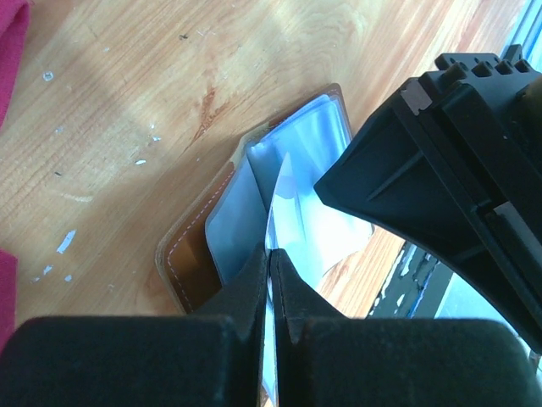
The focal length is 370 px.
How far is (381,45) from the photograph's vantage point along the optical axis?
236 mm

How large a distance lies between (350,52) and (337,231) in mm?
105

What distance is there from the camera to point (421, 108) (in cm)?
11.5

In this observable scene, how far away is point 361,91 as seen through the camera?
0.752 ft

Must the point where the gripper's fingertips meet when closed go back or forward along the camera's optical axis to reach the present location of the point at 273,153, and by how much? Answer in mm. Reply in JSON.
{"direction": "forward", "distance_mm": 30}

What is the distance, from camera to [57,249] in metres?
0.124

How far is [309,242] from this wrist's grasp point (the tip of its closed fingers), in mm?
52

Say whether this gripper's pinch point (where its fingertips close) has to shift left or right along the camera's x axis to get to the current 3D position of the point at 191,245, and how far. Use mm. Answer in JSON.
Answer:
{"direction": "left", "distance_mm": 35}

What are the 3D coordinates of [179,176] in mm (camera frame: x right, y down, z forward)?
(-38, -11, 152)

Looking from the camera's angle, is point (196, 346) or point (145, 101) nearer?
point (196, 346)

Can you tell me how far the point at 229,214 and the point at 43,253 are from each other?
0.072 meters

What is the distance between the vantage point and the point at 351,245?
22.7 centimetres

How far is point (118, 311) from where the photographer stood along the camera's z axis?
0.143m

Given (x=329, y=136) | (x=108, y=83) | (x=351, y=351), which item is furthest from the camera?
(x=329, y=136)

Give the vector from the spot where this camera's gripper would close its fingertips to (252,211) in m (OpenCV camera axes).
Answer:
(-0.009, -0.016, 0.023)

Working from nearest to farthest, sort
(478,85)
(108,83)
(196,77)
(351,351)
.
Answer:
(351,351) → (478,85) → (108,83) → (196,77)

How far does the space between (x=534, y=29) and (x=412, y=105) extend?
0.488 metres

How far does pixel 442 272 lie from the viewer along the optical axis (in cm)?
36.5

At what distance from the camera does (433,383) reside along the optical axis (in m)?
0.031

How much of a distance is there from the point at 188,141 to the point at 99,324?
0.410 ft

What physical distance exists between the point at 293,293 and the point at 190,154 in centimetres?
8.4

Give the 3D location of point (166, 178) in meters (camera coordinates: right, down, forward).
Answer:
(-0.042, -0.010, 0.148)

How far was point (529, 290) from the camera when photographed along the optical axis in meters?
0.110

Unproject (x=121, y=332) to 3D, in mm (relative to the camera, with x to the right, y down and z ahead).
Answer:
(-14, 12, 34)

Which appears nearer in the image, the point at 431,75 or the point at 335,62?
the point at 431,75

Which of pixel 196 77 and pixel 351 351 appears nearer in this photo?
pixel 351 351

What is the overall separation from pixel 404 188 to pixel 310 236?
6.3 cm
